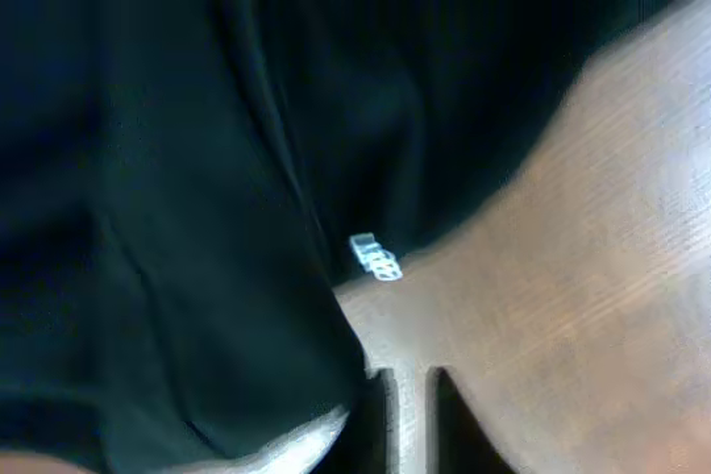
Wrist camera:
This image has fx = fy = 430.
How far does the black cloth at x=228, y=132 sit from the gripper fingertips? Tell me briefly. 9.2 centimetres away.
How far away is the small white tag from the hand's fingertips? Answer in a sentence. Distance is 5.0 centimetres.
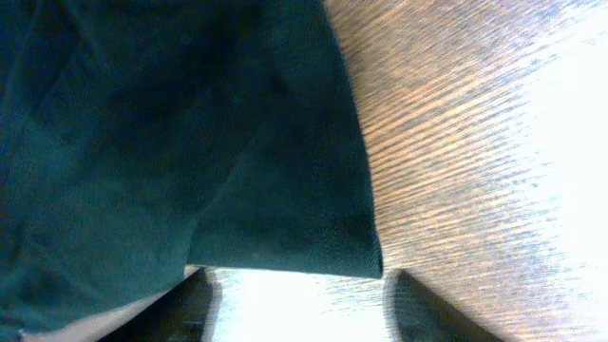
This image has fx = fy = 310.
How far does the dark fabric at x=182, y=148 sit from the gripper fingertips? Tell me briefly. 7.7 centimetres away.
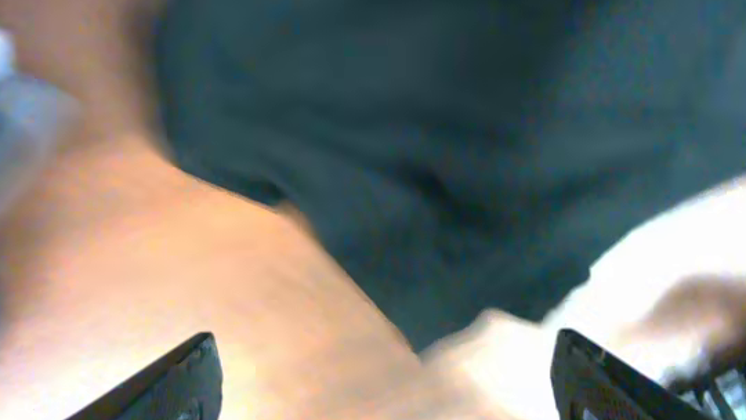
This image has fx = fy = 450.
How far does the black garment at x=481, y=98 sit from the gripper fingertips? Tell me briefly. 26.1 centimetres away.
